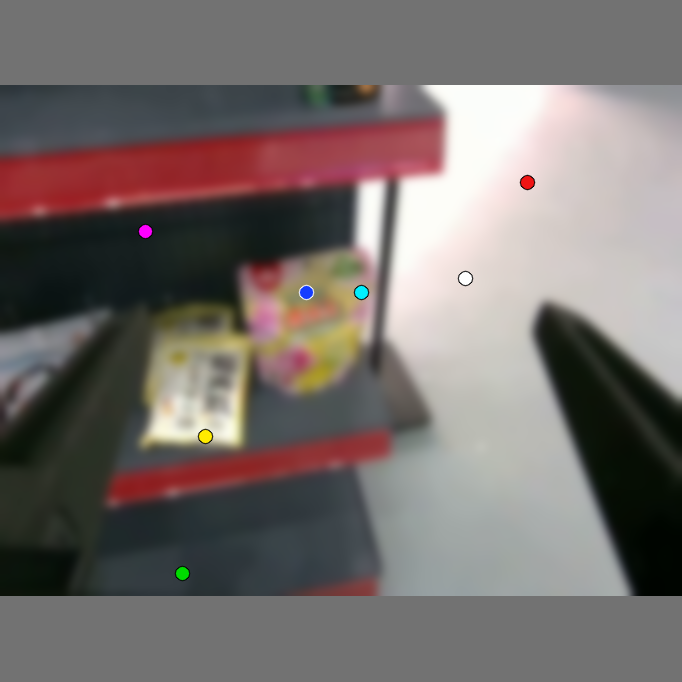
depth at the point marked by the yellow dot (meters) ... 0.65
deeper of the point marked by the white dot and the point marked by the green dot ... point marked by the white dot
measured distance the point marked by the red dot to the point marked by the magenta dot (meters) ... 1.90
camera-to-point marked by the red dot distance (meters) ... 2.20
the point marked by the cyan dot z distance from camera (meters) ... 0.66
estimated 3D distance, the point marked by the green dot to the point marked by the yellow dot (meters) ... 0.44
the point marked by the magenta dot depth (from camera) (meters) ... 0.73
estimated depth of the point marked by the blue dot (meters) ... 0.64
